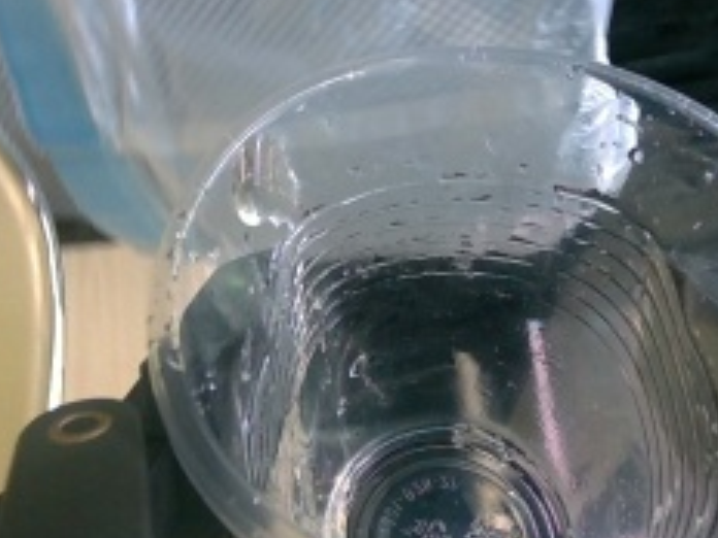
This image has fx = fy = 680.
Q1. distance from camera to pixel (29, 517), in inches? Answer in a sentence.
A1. It's roughly 2.4 inches from the lens.

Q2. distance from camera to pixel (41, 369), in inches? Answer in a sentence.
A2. It's roughly 6.4 inches from the lens.

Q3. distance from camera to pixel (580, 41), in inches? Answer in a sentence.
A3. It's roughly 6.7 inches from the lens.

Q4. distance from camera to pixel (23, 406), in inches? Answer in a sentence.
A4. It's roughly 6.3 inches from the lens.

